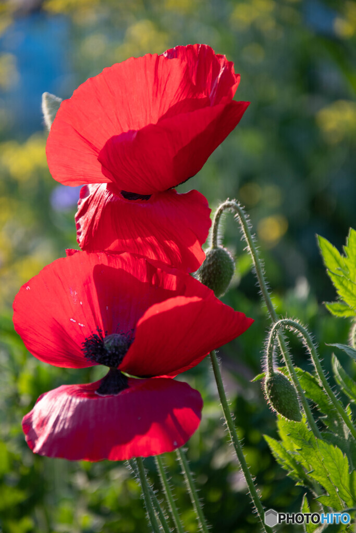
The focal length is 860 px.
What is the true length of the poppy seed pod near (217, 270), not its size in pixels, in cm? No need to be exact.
2 centimetres, roughly.
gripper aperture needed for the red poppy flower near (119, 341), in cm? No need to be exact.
Probably around 7 centimetres.
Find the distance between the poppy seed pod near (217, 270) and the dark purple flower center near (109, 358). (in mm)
Approximately 73 millimetres.
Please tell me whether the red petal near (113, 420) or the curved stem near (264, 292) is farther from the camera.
The curved stem is more distant.
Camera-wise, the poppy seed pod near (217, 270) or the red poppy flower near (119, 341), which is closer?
Closer: the red poppy flower
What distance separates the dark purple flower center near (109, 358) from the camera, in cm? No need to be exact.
Approximately 30 centimetres.
